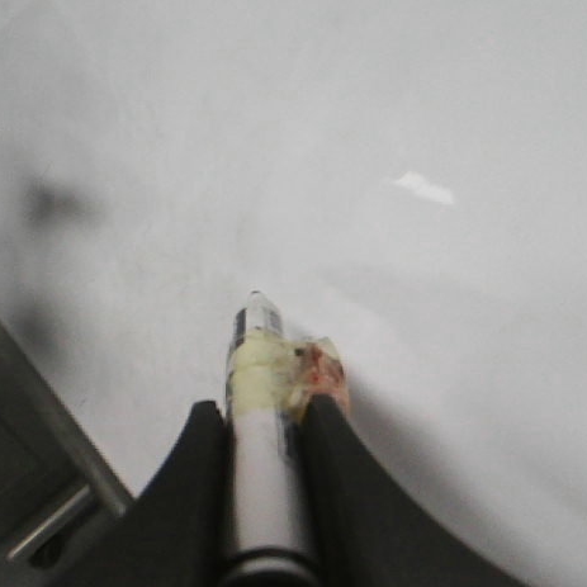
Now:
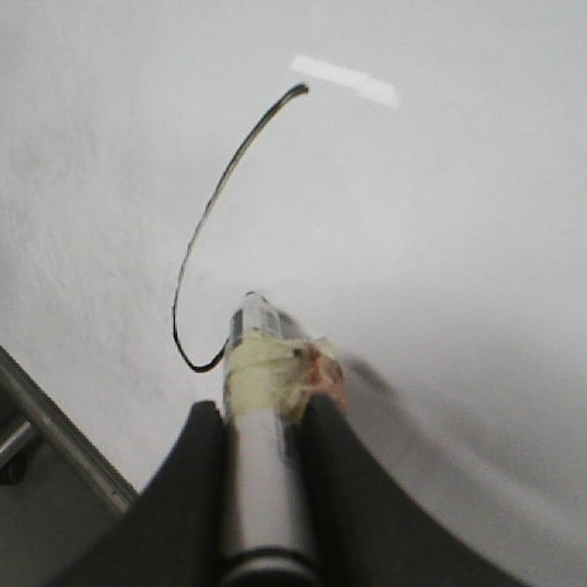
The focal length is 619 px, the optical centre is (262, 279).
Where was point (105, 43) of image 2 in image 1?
[216, 188]
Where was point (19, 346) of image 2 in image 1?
[104, 435]
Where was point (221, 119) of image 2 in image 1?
[312, 260]
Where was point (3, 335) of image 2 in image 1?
[89, 423]
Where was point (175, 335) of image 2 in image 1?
hidden
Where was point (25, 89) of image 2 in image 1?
[141, 216]
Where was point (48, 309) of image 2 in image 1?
[136, 404]
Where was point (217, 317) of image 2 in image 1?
hidden
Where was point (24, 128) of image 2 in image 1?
[135, 247]
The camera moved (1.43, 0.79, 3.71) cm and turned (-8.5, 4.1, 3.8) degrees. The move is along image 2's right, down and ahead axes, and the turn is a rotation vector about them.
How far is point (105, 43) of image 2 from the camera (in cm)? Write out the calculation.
Same point in image 1: (216, 188)
Lens distortion: small
With the camera's turn undone = (216, 188) rotated by (8.5, -4.1, -3.8) degrees = (159, 95)
Shift in x = 159 − 105 = 54 px
Pixels from centre = 159 − 262 = -103 px
Depth = (focal length × move right − pixels from centre × move ahead) ÷ shift = (619 × 1.43 − (-103) × 3.71) ÷ 54 = (885.17 − (-382.13)) ÷ 54 = 1267.3 ÷ 54 = 23.5 cm
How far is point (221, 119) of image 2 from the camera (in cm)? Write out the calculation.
Same point in image 1: (312, 260)
Lens distortion: small
With the camera's turn undone = (312, 260) rotated by (8.5, -4.1, -3.8) degrees = (264, 165)
Shift in y = 165 − 119 = 46 px
Pixels from centre = 165 − 279 = -114 px
Depth = (focal length × move down − pixels from centre × move ahead) ÷ shift = (619 × 0.79 − (-114) × 3.71) ÷ 46 = (489.01 − (-422.94)) ÷ 46 = 911.95 ÷ 46 = 19.8 cm
